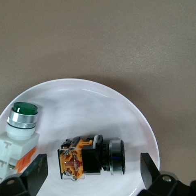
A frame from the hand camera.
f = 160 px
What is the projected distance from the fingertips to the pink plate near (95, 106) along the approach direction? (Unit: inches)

Looking down the gripper's axis, the fingertips are behind the pink plate near (95, 106) by 0.7 in.

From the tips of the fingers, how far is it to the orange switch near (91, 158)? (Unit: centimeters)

The orange switch near (91, 158) lies roughly 0.7 cm from the fingertips.

